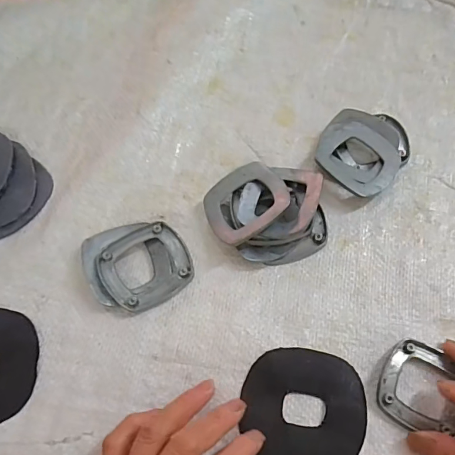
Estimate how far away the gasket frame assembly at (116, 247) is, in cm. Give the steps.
Edges: (82, 266), (193, 266)
True size ~ 8.0 cm
Size in the image = 193 - 82 = 111 px
Focal length ~ 430 px
Depth = focal length * true size / size in the image = 430 * 8.0 / 111 = 31.0 cm
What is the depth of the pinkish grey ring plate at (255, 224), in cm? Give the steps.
Edges: (212, 230), (278, 177)
True size ~ 6.3 cm
Size in the image = sqrt((278 - 212)**2 + (230 - 177)**2) = 85 px
Depth = focal length * true size / size in the image = 430 * 6.3 / 85 = 31.9 cm
